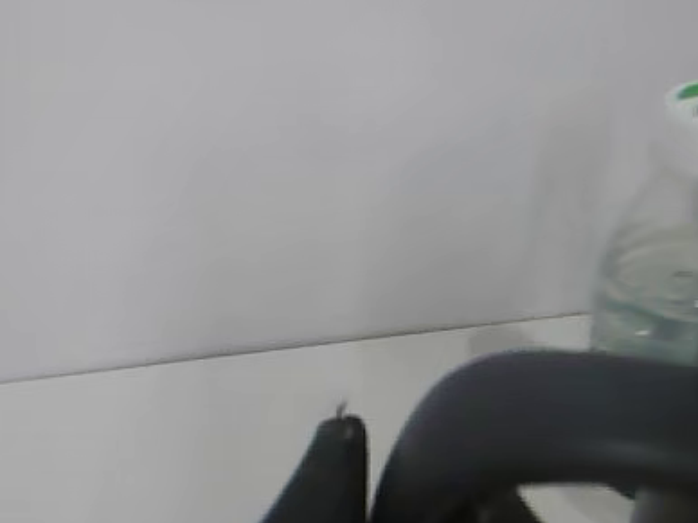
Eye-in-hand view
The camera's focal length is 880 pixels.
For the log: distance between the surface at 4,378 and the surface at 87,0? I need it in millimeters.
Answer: about 206 mm
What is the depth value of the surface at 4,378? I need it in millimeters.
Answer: about 449 mm
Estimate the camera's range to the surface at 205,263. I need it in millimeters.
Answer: about 414 mm
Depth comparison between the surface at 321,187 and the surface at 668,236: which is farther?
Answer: the surface at 321,187
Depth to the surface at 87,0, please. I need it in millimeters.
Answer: about 336 mm
